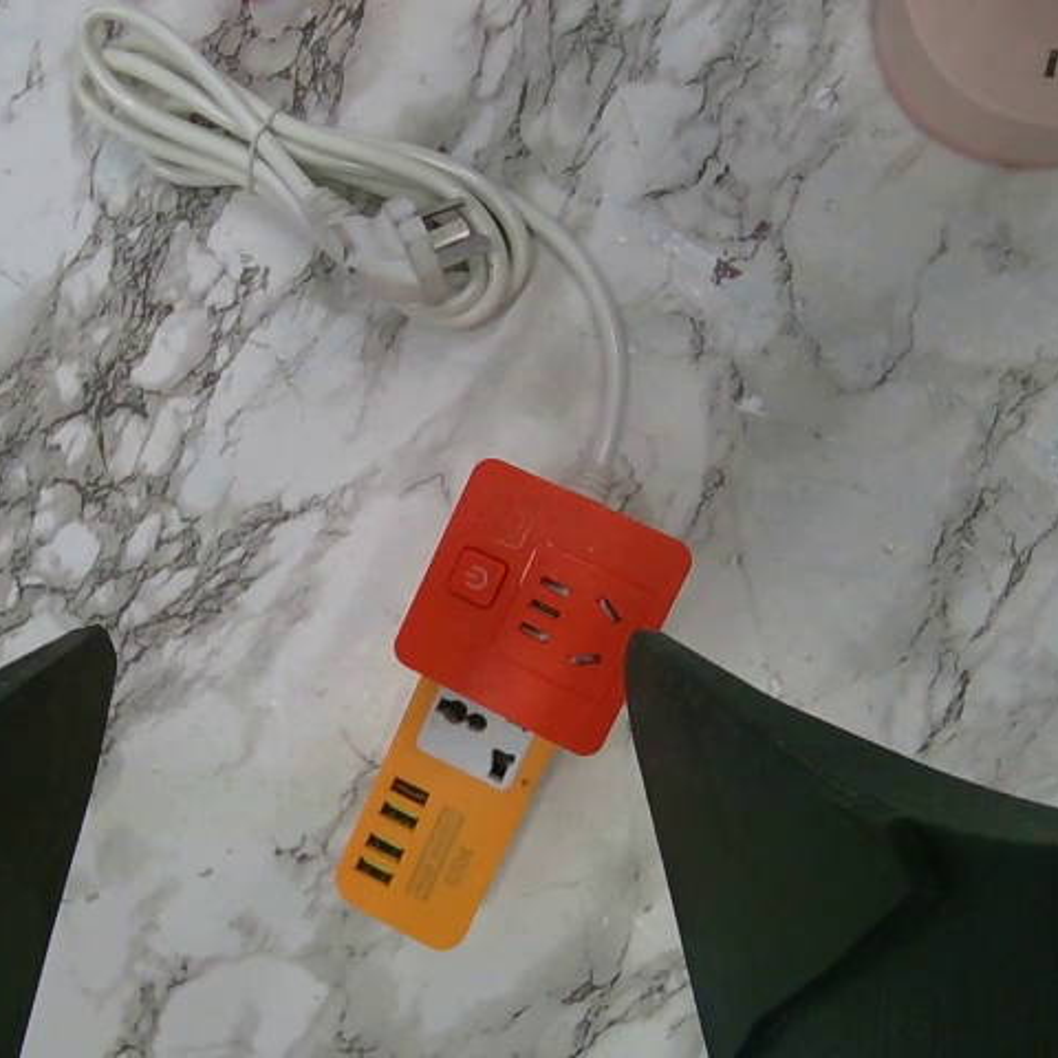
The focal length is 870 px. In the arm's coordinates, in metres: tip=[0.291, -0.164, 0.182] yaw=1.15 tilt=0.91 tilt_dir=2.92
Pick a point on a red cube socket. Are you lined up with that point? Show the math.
Red cube socket: at (538, 589)
Where the gripper would land if lowered vertically: (453, 616)
Error right in the picture ≈ 0.022 m
Error up in the picture ≈ 0.008 m
Picture right, in the arm's axes = (cos(yaw), sin(yaw)) = (cos(1.15), sin(1.15)) = (0.408, 0.913)
Picture up, in the arm's axes = (-sin(yaw), cos(yaw)) = (-0.913, 0.408)
Move = error right * picture right + error up * picture up = 0.022 * (0.408, 0.913) + 0.008 * (-0.913, 0.408) = (0.002, 0.023) m
New position = tip + move = (0.291, -0.164) + (0.002, 0.023) = (0.293, -0.141) m
Length of the move = sqrt(0.002^2 + 0.023^2) = 0.023 m
Lined up (within 0.02 m)? 0.023 >= 0.02, so no
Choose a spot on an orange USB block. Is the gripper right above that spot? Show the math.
Orange USB block: at (459, 772)
Where the gripper would land if lowered vertically: (453, 616)
Error right in the picture ≈ -0.010 m
Error up in the picture ≈ -0.056 m
Picture right, in the arm's axes = (cos(yaw), sin(yaw)) = (cos(1.15), sin(1.15)) = (0.408, 0.913)
Picture up, in the arm's axes = (-sin(yaw), cos(yaw)) = (-0.913, 0.408)
Move = error right * picture right + error up * picture up = -0.010 * (0.408, 0.913) + (-0.056) * (-0.913, 0.408) = (0.047, -0.032) m
New position = tip + move = (0.291, -0.164) + (0.047, -0.032) = (0.338, -0.196) m
Length of the move = sqrt(0.047^2 + (-0.032)^2) = 0.057 m
Lined up (within 0.02 m)? 0.057 >= 0.02, so no
